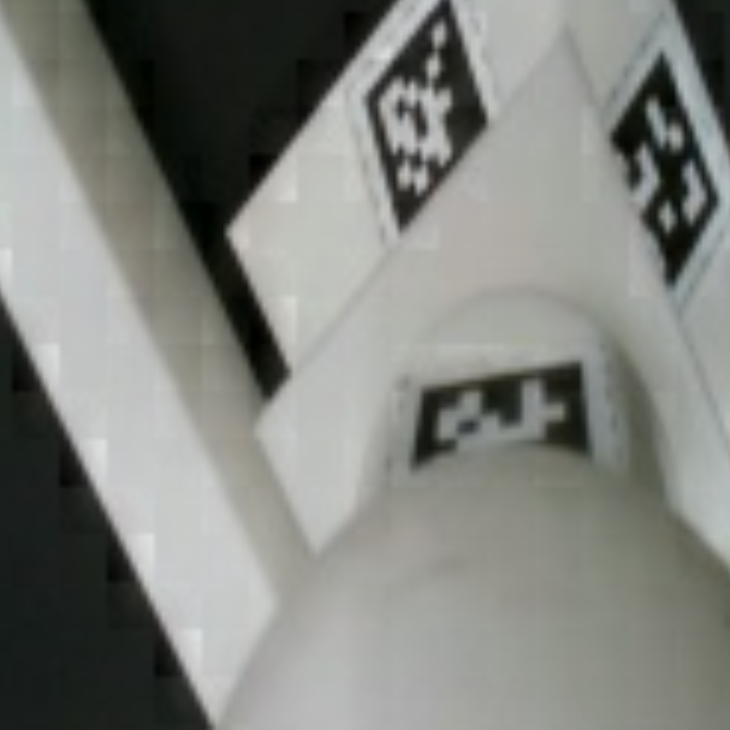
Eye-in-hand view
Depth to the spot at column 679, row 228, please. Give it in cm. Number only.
16.9

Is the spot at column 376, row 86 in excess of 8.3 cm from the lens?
Yes

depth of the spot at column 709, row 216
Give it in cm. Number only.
17.1

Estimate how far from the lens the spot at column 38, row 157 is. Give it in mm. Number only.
180

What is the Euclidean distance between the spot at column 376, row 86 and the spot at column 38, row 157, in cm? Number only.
6.3

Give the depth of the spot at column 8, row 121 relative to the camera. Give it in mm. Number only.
179

